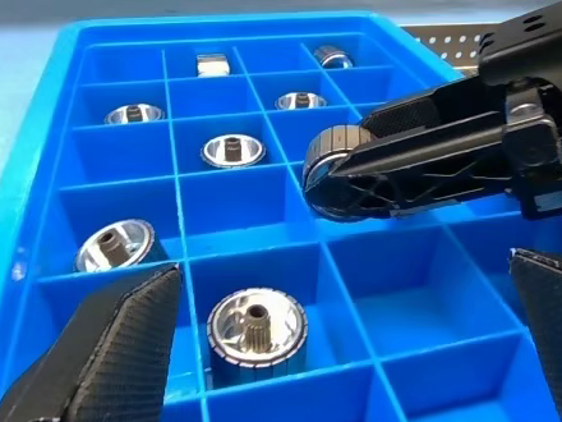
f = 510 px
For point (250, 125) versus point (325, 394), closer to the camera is point (325, 394).
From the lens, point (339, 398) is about 0.157 m away.
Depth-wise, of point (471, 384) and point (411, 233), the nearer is point (471, 384).
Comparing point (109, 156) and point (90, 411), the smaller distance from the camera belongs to point (90, 411).
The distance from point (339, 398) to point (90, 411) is 0.107 m.
